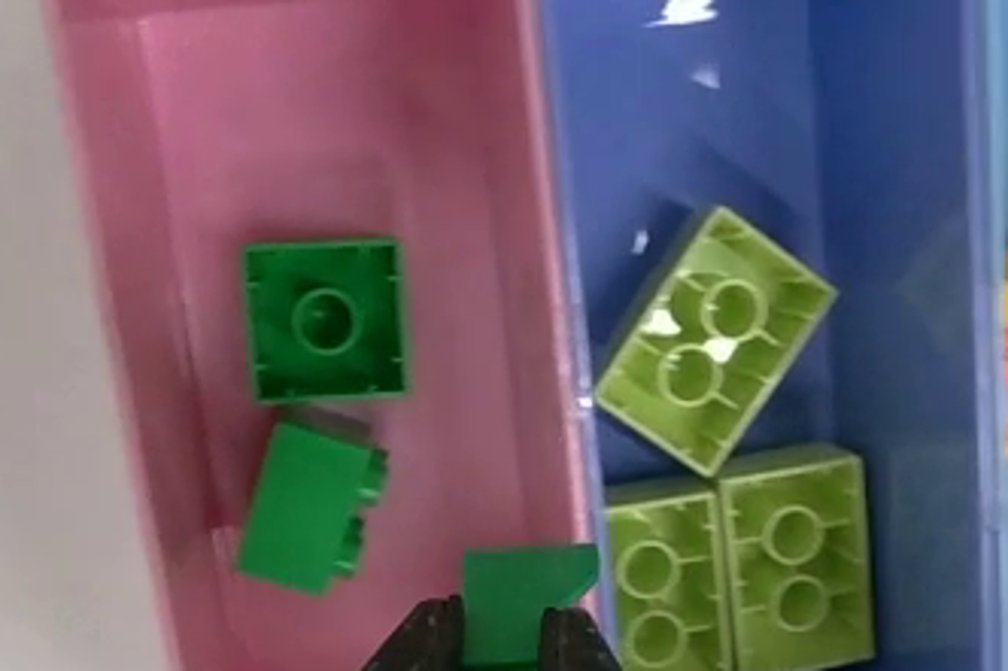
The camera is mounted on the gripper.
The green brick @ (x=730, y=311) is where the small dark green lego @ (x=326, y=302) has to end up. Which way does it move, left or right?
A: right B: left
A: right
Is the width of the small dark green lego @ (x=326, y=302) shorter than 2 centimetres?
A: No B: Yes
A: No
